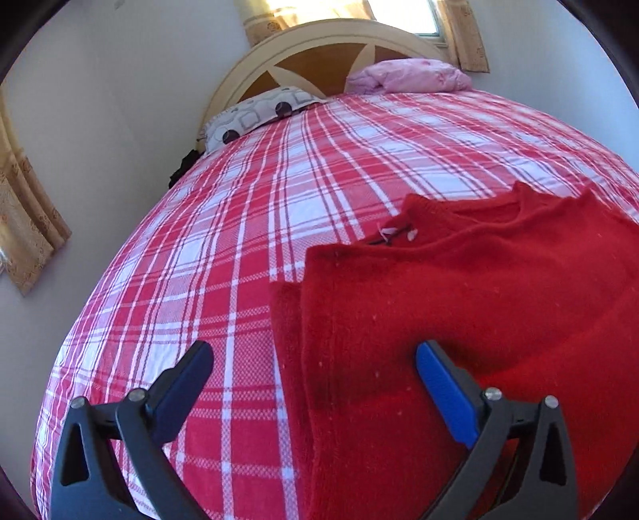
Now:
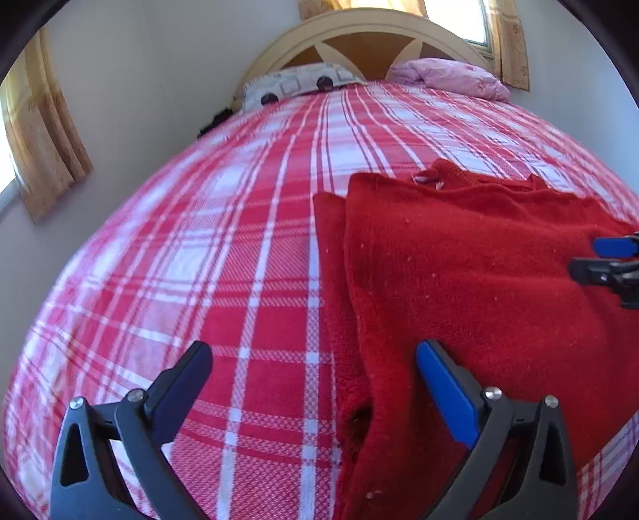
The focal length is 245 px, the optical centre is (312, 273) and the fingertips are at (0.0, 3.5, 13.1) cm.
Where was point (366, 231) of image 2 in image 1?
[325, 341]
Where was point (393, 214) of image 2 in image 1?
[358, 305]
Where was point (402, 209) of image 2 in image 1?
[369, 294]
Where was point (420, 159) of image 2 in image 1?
[388, 197]
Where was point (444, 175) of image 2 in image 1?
[417, 220]
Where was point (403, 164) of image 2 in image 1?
[369, 208]
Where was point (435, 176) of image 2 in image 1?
[407, 222]
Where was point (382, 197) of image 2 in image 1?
[344, 277]
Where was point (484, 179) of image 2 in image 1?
[463, 208]
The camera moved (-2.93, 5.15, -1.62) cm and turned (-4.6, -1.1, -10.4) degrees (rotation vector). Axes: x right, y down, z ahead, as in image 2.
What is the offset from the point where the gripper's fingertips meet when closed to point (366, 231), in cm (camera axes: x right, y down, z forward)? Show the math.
In image 1: (325, 341)
Lens distortion: small
Corrected for the turn = (325, 341) rotated by (4.6, 1.1, 10.4) degrees = (319, 322)
Disparity in y = 322 - 231 = 91 px
Pixels from centre = 322 - 273 = 49 px
Depth = (focal length * move down - pixels from centre * move ahead) / disparity = (245 * 5.15 - 49 * (-1.62)) / 91 = (1261.75 - (-79.38)) / 91 = 1341.13 / 91 = 14.7 cm
Right of the camera = (x - centre x) * depth / focal length = (366 - 312) * 14.7 / 245 = 3.2 cm
Down from the camera = (y - centre y) * depth / focal length = (231 - 273) * 14.7 / 245 = -2.5 cm
Offset = (right, down, depth) - fingertips = (3.2, -2.5, 14.7) - (0.0, 3.5, 13.1) = (3.2, -6.0, 1.6) cm
Between the fingers? no
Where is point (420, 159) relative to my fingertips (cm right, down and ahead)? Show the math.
In image 1: (388, 197)
Lens distortion: too large to triangulate
Depth by eye: about 25.0 cm
Right of the camera: about 13.0 cm
Down from the camera: about -13.6 cm
Offset = (right, down, depth) - fingertips = (13.0, -13.6, 25.0) - (0.0, 3.5, 13.1) = (13.0, -17.1, 11.9) cm
Between the fingers? no
